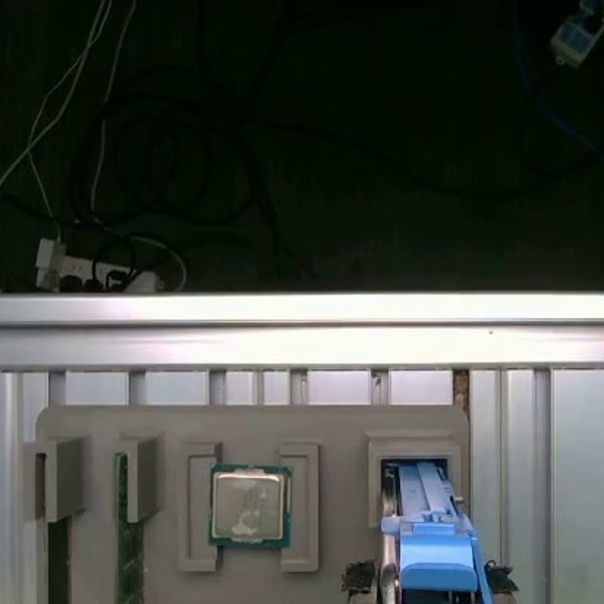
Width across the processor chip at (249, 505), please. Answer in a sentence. The real width of the processor chip at (249, 505) is roughly 36 millimeters.
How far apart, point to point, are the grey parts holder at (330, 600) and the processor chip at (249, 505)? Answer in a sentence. A string stretched from the grey parts holder at (330, 600) to the processor chip at (249, 505) would measure 61 millimeters.
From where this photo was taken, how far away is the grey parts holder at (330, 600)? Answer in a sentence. In camera coordinates, the grey parts holder at (330, 600) has a depth of 273 millimeters.
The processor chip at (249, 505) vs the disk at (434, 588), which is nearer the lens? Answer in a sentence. Comparing the processor chip at (249, 505) and the disk at (434, 588), the smaller distance from the camera belongs to the disk.
